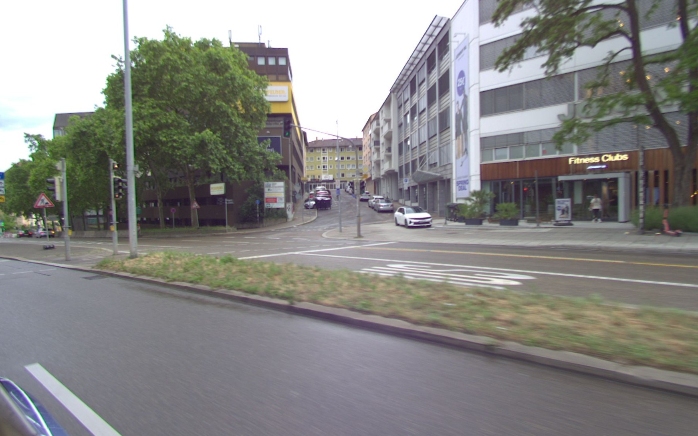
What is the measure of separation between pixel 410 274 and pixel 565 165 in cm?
2094

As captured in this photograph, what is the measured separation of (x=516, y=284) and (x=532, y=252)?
6697 mm

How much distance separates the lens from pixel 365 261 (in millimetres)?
12357

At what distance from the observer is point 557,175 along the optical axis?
1019 inches

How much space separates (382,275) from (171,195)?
5375cm

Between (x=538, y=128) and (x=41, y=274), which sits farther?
(x=538, y=128)

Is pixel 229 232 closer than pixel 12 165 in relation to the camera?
Yes

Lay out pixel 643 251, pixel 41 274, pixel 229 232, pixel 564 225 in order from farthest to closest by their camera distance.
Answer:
pixel 229 232, pixel 564 225, pixel 643 251, pixel 41 274

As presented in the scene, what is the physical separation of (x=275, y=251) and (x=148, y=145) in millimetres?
23780

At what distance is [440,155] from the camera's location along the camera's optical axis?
38.0 metres

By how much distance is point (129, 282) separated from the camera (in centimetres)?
990

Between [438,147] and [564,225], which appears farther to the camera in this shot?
[438,147]

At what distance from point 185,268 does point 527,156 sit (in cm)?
2436

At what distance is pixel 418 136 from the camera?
152ft

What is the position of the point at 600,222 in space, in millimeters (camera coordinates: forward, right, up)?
(22500, 14217, -263)

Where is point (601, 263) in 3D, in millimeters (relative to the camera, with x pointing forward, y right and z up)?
(10677, 6768, -1180)

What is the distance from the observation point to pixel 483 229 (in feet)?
77.1

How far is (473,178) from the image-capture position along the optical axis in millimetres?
30078

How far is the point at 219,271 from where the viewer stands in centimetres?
964

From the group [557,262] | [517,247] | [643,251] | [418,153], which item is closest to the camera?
[557,262]

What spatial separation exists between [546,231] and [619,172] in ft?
24.5

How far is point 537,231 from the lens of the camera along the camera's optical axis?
20.8 m

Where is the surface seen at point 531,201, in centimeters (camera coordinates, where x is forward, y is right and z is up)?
(2778, 1273, 115)
